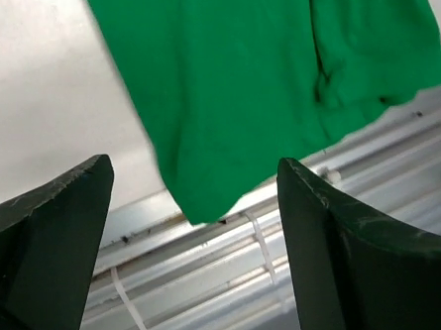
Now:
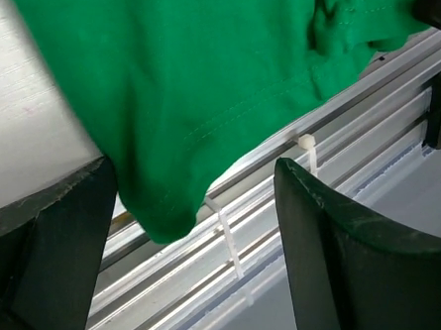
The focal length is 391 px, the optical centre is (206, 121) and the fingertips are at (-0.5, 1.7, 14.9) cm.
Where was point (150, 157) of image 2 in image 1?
[186, 163]
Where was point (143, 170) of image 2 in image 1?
[180, 172]
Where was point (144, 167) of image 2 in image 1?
[181, 170]
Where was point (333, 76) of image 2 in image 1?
[341, 123]
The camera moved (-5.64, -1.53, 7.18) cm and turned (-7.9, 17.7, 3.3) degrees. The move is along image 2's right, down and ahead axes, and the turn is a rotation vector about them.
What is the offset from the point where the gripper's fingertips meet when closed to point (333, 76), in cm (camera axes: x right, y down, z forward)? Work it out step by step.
In image 1: (341, 123)
Lens distortion: small
Corrected for the turn = (341, 123) rotated by (7.9, -17.7, -3.3) degrees = (214, 66)
Parallax in x = 214 - 333 = -119 px
Pixels from centre = 214 - 206 = 8 px
Depth = (focal length * move right - pixels from centre * move ahead) / parallax = (391 * (-5.64) - 8 * 7.18) / (-119) = (-2205.24 - 57.44) / (-119) = -2262.68 / (-119) = 19.0 cm
Right of the camera = (x - centre x) * depth / focal length = (333 - 206) * 19.0 / 391 = 6.2 cm
Down from the camera = (y - centre y) * depth / focal length = (76 - 121) * 19.0 / 391 = -2.2 cm
Offset = (right, down, depth) - fingertips = (6.2, -2.2, 19.0) - (-0.5, 1.7, 14.9) = (6.7, -3.9, 4.1) cm
Between the fingers? no
